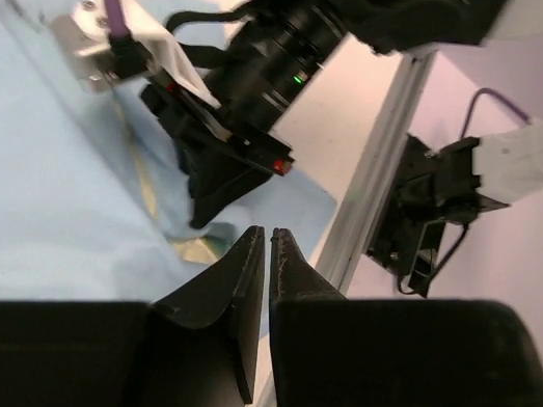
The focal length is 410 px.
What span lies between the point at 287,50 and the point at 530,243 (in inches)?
25.24

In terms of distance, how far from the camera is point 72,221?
0.355 metres

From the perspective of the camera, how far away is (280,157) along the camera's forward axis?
11.03 inches

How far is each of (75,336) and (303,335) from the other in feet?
0.061

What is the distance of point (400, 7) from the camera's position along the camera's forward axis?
0.650ft

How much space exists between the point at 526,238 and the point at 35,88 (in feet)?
2.432

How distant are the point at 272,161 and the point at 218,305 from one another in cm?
20.6

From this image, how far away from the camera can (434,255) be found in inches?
22.30

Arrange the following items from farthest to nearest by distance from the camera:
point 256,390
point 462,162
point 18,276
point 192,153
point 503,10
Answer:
point 462,162, point 18,276, point 192,153, point 503,10, point 256,390

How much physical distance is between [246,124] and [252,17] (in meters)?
0.066

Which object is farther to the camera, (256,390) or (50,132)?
(50,132)

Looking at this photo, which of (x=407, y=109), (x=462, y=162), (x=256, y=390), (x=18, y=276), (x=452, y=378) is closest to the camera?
(x=452, y=378)

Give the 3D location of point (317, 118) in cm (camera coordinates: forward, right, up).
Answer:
(52.9, 6.0, 11.1)

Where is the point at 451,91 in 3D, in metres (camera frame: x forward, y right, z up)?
(0.666, 0.301, 0.187)

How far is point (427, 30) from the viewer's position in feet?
0.685

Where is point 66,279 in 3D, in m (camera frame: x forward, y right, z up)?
(0.346, -0.171, -0.064)

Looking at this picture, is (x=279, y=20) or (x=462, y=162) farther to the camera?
(x=462, y=162)

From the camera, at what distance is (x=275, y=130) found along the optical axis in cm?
49.7

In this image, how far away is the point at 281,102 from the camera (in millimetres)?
253

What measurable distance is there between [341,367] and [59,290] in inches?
14.36

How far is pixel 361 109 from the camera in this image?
0.571 m

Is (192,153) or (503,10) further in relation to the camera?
(192,153)

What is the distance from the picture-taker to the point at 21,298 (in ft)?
1.092
